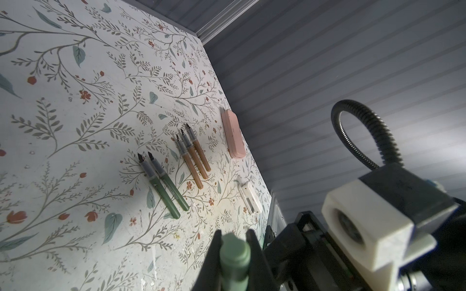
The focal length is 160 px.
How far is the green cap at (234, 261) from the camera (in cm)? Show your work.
Real size ≈ 1.3 cm
Edges: (220, 261), (250, 261)
Size in the image = 250 - 220 = 30 px
Depth = focal length * real size / size in the image = 160 * 1.3 / 30 = 6.9 cm
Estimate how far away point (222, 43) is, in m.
0.675
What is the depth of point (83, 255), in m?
0.174
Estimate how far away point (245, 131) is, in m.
0.755
